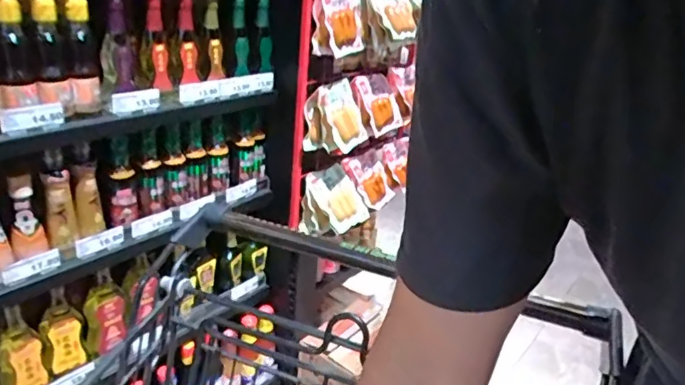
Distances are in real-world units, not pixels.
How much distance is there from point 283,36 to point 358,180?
1.282ft

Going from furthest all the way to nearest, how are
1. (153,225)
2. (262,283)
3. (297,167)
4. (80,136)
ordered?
(262,283) > (297,167) > (153,225) > (80,136)

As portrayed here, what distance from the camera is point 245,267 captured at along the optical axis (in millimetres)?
1323

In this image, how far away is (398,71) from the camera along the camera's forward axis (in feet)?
4.493

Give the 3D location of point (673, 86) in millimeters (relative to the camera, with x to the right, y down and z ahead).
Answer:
(134, -43, 218)

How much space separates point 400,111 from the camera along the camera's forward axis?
135.8cm

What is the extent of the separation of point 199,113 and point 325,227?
391 millimetres

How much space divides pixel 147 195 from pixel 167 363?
0.397m

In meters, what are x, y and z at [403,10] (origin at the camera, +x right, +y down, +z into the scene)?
(0.137, -0.410, 1.202)

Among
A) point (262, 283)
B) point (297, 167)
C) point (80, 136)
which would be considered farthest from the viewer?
point (262, 283)

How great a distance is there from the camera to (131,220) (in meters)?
1.006

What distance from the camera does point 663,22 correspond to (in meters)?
0.211

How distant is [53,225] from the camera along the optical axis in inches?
34.38

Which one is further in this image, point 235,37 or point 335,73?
point 335,73

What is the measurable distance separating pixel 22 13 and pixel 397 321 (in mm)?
754

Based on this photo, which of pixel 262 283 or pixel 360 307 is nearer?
pixel 262 283

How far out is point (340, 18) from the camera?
106.5cm

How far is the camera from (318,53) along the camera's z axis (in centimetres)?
109.6

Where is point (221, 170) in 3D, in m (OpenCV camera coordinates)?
(-0.262, -0.047, 1.142)

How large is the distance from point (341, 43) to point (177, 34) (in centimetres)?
31.9

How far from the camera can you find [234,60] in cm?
107.5

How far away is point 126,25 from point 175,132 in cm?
21.0

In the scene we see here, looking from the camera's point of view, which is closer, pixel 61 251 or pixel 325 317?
pixel 61 251
